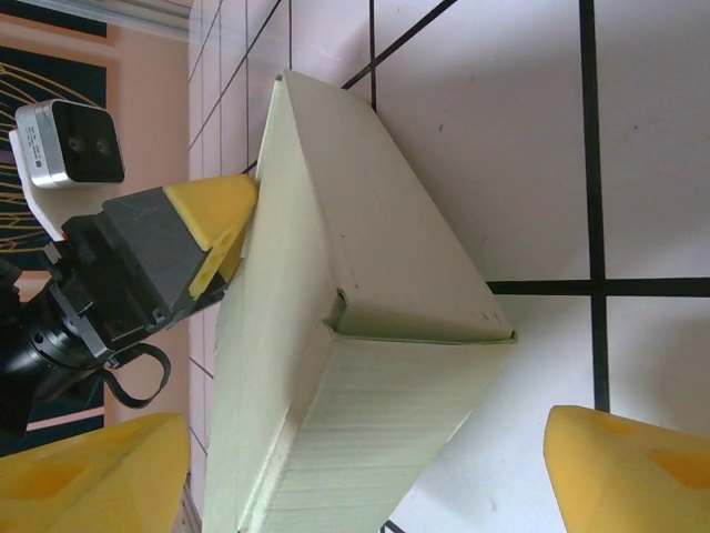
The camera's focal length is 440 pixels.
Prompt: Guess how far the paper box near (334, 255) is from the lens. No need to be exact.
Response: roughly 89 millimetres

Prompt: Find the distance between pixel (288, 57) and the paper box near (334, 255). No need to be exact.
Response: roughly 244 millimetres

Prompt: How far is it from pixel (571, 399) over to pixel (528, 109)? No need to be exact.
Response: roughly 80 millimetres

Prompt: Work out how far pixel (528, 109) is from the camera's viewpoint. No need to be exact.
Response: roughly 124 millimetres

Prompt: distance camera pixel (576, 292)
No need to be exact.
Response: roughly 111 millimetres

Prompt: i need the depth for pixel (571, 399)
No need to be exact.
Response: roughly 113 millimetres

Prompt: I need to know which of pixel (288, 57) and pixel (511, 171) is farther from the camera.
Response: pixel (288, 57)

